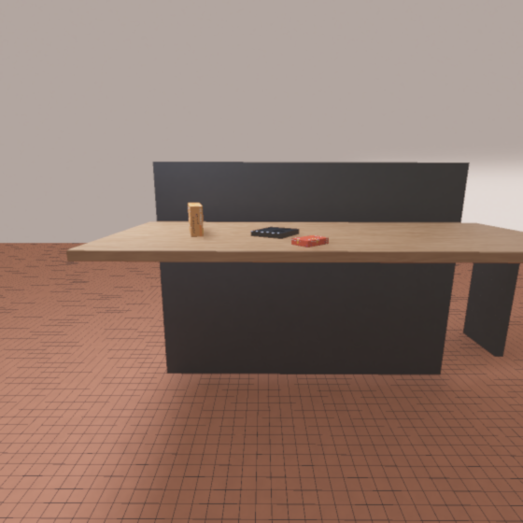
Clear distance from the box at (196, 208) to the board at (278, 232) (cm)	15.0
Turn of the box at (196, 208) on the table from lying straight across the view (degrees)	76
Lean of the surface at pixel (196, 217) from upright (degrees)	0
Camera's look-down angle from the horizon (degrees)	13
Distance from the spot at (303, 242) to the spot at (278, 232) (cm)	16.9
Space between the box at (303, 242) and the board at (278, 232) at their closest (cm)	8.5
